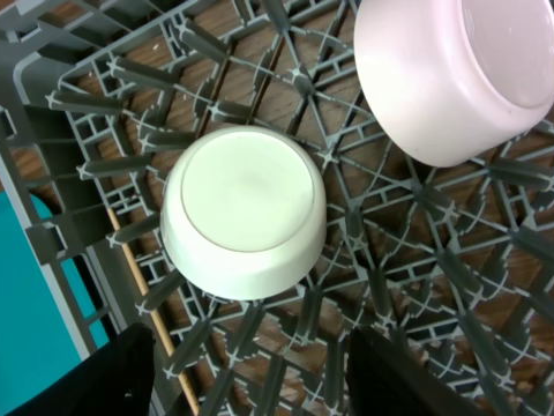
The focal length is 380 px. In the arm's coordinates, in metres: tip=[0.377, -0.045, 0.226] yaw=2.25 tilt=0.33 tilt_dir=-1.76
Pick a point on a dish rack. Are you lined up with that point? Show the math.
Dish rack: pixel (99, 80)
Going straight down, the gripper lands at: (297, 227)
Gap right in the picture ~ -0.183 m
Gap up in the picture ~ 0.100 m
Picture right, in the arm's axes = (cos(yaw), sin(yaw)) = (cos(2.25), sin(2.25)) = (-0.628, 0.778)
Picture up, in the arm's axes = (-sin(yaw), cos(yaw)) = (-0.778, -0.628)
Move = gap right * picture right + gap up * picture up = -0.183 * (-0.628, 0.778) + 0.100 * (-0.778, -0.628) = (0.037, -0.205) m
Target = tip + move = (0.377, -0.045) + (0.037, -0.205) = (0.414, -0.250) m
Distance to move = sqrt(0.037**2 + (-0.205)**2) = 0.208 m
Lined up (within 0.02 m)? 0.208 >= 0.02, so no
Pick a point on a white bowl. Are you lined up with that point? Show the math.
White bowl: pixel (244, 206)
Going straight down, the gripper lands at: (297, 227)
Gap right in the picture ~ -0.032 m
Gap up in the picture ~ 0.012 m
Picture right, in the arm's axes = (cos(yaw), sin(yaw)) = (cos(2.25), sin(2.25)) = (-0.628, 0.778)
Picture up, in the arm's axes = (-sin(yaw), cos(yaw)) = (-0.778, -0.628)
Move = gap right * picture right + gap up * picture up = -0.032 * (-0.628, 0.778) + 0.012 * (-0.778, -0.628) = (0.011, -0.032) m
Target = tip + move = (0.377, -0.045) + (0.011, -0.032) = (0.388, -0.077) m
Distance to move = sqrt(0.011**2 + (-0.032)**2) = 0.034 m
Lined up (within 0.02 m)? 0.034 >= 0.02, so no
